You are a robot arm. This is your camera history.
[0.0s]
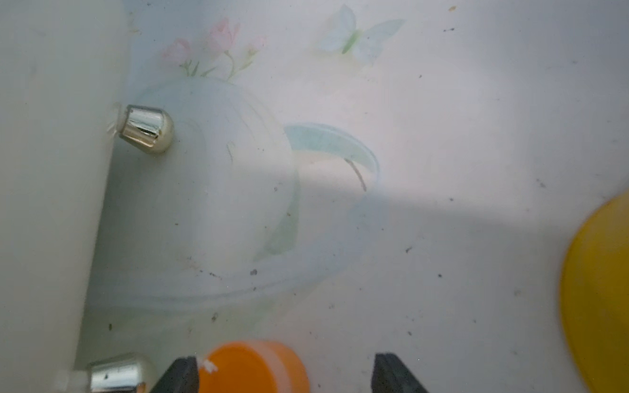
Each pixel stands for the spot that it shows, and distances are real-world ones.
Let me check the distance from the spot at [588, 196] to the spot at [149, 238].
The spot at [149, 238] lies at a distance from the spot at [588, 196] of about 19.8 centimetres.

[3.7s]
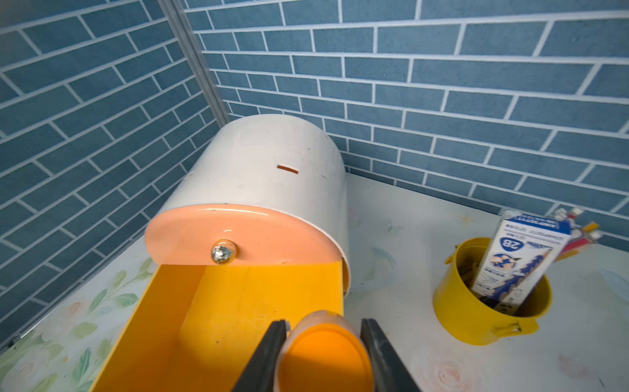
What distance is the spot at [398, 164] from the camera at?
The spot at [398, 164] sits 52.2 centimetres from the camera.

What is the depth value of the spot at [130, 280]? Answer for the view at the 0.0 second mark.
The depth of the spot at [130, 280] is 16.4 centimetres.

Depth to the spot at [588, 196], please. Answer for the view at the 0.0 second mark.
From the lens, the spot at [588, 196] is about 13.2 centimetres away.

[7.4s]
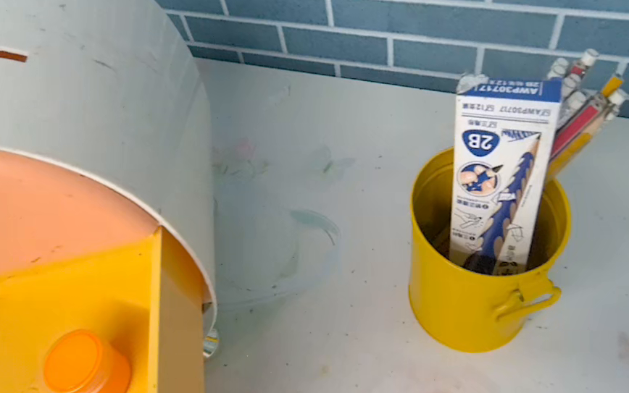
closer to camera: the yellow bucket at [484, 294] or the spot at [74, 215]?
Of the yellow bucket at [484, 294] and the spot at [74, 215], the shallower in depth is the spot at [74, 215].

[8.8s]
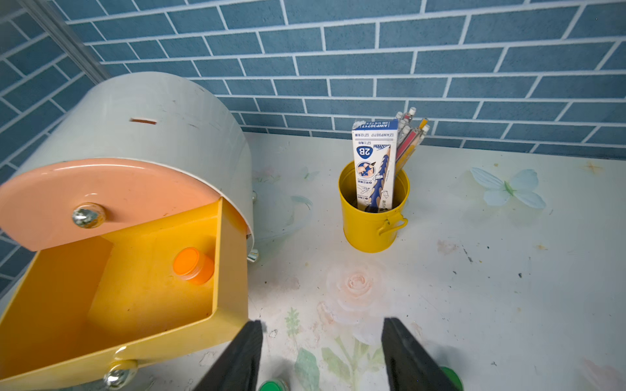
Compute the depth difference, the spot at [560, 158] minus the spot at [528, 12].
The range offset of the spot at [560, 158] beyond the spot at [528, 12] is 11.4 centimetres.

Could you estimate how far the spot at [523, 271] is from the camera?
Along the camera's viewing axis, the spot at [523, 271] is 32.0 centimetres out.

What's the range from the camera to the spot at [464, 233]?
The camera sees the spot at [464, 233] at a depth of 36.4 centimetres.

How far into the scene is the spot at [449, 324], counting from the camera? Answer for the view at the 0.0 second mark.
In camera coordinates, the spot at [449, 324] has a depth of 12.6 centimetres.

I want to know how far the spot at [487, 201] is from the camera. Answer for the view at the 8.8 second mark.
Relative to the camera, the spot at [487, 201] sits at a depth of 39.0 centimetres.

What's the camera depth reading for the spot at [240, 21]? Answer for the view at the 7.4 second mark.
The camera sees the spot at [240, 21] at a depth of 56.8 centimetres.

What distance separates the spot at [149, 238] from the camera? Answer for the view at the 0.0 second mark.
The distance between the camera and the spot at [149, 238] comes out to 17.0 centimetres.

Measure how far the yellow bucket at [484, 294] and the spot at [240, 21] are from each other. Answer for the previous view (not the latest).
The direct distance between the yellow bucket at [484, 294] and the spot at [240, 21] works out to 41.3 centimetres.

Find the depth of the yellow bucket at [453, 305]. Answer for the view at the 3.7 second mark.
The depth of the yellow bucket at [453, 305] is 28.6 centimetres.

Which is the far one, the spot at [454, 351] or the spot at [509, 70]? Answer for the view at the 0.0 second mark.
Comparing how far the spot at [454, 351] and the spot at [509, 70] are from the camera, the farther is the spot at [509, 70].

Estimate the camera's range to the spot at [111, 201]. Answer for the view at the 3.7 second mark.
The distance between the lens and the spot at [111, 201] is 54.8 centimetres.

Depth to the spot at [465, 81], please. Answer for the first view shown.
Looking through the camera, the spot at [465, 81] is about 16.1 centimetres away.

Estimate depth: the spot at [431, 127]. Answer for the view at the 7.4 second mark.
In camera coordinates, the spot at [431, 127] has a depth of 50.1 centimetres.

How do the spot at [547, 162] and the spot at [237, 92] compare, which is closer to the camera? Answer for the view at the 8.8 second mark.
The spot at [547, 162] and the spot at [237, 92] differ in depth, and the closer of them is the spot at [547, 162].

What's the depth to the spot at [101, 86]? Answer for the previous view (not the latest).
Relative to the camera, the spot at [101, 86] sits at a depth of 25.5 centimetres.

